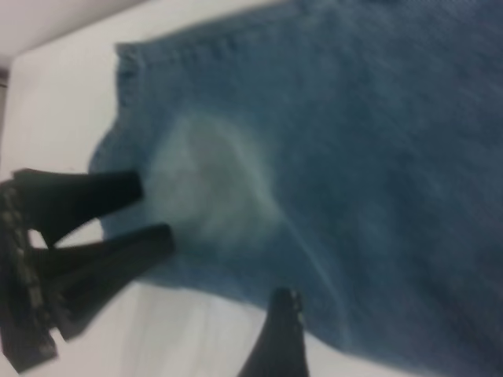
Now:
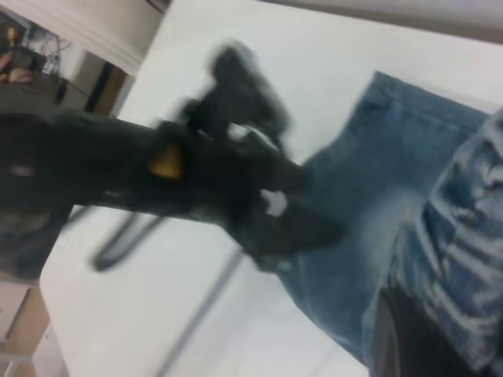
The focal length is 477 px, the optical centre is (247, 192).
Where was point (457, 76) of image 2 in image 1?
[179, 17]
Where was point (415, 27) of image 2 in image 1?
out of view
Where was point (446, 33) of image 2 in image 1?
out of view
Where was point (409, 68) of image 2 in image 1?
[152, 30]
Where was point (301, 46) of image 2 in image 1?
[87, 54]
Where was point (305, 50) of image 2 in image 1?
[90, 56]
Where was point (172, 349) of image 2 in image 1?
out of view
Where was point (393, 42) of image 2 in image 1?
[137, 15]
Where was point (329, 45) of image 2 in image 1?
[103, 42]
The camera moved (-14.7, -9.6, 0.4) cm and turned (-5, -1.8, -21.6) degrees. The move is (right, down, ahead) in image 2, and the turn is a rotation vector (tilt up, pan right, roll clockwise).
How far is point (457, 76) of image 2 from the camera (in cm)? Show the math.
Same point in image 1: (179, 17)
Lens distortion: small
With the camera's turn undone = (179, 17) rotated by (5, 1.8, 21.6) degrees = (271, -41)
Parallax in x = 271 - 457 = -186 px
Pixels from centre = 271 - 247 = 24 px
Depth = (focal length · move right - pixels from centre · move ahead) / parallax = (477 · (-14.7) - 24 · 0.4) / (-186) = (-7011.9 - 9.6) / (-186) = -7021.5 / (-186) = 37.8 cm
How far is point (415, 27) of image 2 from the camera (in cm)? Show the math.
Same point in image 1: out of view, so can't triangulate
Depth by eye ≈ 46.9 cm
